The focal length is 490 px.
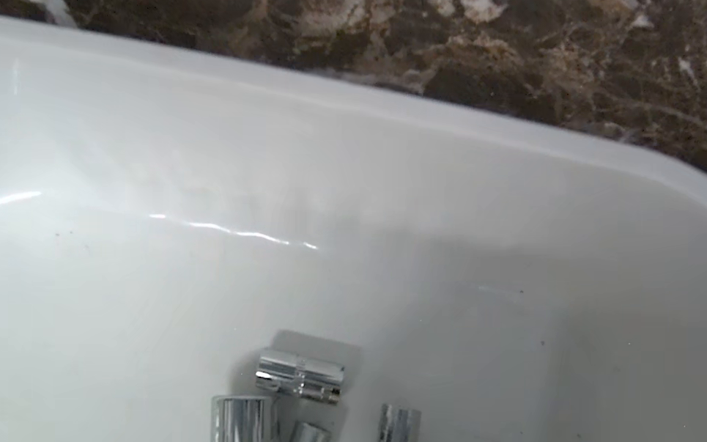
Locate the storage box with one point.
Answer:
[623,155]

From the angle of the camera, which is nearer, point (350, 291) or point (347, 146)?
point (347, 146)

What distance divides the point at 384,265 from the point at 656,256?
2.76 inches

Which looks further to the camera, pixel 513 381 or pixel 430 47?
pixel 430 47

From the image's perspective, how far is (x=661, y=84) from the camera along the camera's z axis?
0.183m

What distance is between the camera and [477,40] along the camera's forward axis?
185 mm

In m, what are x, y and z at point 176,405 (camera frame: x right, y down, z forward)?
(-0.053, 0.052, 0.141)

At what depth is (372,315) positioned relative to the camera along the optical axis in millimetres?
150

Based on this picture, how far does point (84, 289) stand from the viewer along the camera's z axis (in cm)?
14.9

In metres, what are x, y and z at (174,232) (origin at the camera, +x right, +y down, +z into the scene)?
(-0.057, 0.004, 0.153)

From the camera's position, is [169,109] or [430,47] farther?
[430,47]

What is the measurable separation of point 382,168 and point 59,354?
0.112 metres

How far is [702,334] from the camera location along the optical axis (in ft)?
0.373

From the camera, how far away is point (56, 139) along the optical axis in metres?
0.135

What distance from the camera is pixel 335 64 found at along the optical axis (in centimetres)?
18.1

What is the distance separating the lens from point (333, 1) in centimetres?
18.7
